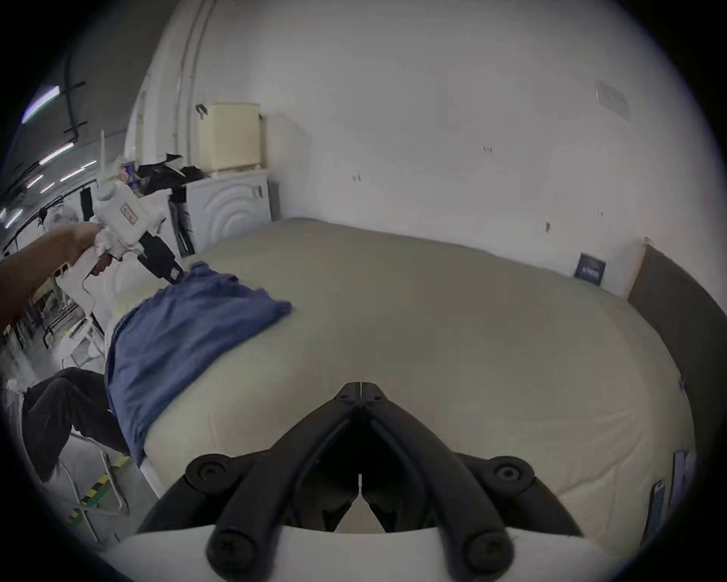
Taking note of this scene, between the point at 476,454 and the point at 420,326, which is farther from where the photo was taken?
the point at 420,326

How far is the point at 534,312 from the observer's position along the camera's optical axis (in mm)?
465

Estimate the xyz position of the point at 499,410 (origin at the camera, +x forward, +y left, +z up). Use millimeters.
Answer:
(252, -205, -180)

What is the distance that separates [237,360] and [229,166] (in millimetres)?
1260

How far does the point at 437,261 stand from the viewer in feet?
2.42

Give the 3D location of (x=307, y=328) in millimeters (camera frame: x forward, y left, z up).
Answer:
(414, 111, -74)

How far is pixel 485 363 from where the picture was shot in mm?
335

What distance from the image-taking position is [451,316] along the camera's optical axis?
455mm

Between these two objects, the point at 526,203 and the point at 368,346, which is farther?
the point at 526,203

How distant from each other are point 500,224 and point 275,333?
977 millimetres

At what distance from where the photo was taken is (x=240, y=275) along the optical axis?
607 mm

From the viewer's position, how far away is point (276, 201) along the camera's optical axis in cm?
140.2

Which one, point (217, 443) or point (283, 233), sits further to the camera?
point (283, 233)

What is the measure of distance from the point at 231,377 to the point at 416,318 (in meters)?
0.38

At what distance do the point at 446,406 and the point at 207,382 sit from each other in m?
0.39

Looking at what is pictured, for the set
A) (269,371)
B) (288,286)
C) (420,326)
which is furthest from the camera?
(288,286)

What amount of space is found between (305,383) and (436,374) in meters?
0.21

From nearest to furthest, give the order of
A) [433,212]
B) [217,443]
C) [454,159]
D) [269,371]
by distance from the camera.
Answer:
1. [217,443]
2. [269,371]
3. [454,159]
4. [433,212]

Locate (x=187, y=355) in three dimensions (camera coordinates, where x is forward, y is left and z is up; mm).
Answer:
(312, 339, -123)

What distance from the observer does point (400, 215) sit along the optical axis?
1031mm

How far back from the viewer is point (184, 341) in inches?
13.33

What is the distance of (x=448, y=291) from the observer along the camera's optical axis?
55.5 cm

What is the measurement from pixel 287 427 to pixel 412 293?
414mm
